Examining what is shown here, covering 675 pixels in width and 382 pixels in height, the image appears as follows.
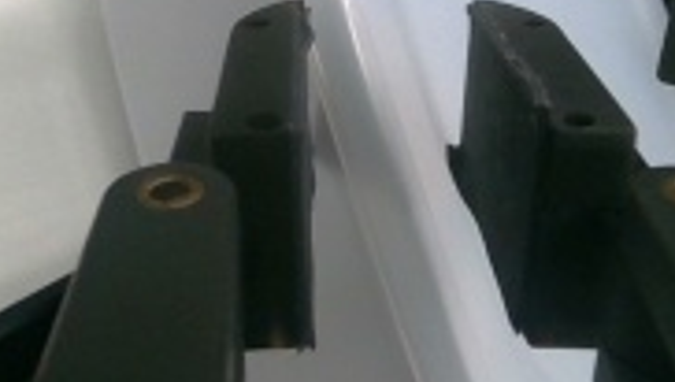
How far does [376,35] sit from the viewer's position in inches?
6.55

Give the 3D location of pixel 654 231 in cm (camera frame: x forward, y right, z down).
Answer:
(7.3, 2.8, 0.4)

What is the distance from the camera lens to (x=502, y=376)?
0.533 ft

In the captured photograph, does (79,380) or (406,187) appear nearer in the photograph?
(79,380)

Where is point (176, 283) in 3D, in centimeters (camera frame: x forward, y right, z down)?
(6.5, -1.3, 0.7)

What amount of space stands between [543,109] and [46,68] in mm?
209

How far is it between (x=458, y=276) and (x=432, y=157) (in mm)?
25

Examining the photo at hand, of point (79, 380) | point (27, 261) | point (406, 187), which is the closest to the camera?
point (79, 380)

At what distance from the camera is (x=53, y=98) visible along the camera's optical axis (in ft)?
0.839

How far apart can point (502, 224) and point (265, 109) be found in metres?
0.032

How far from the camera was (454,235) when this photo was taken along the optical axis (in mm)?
165

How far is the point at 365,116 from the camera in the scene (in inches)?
6.48

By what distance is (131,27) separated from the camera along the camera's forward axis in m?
0.238

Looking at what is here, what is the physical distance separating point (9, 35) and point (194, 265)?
0.213 m

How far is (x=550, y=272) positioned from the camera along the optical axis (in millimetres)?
90

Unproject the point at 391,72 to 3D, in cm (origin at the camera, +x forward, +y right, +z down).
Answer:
(16.7, 1.1, -2.5)

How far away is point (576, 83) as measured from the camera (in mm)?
91

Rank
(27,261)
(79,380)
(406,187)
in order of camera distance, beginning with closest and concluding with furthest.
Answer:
(79,380), (406,187), (27,261)

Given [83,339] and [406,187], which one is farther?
[406,187]

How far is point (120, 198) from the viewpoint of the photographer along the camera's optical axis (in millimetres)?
76

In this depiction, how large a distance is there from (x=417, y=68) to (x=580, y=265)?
9.3cm

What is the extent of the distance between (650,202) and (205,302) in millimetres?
43

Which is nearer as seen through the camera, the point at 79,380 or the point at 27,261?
the point at 79,380
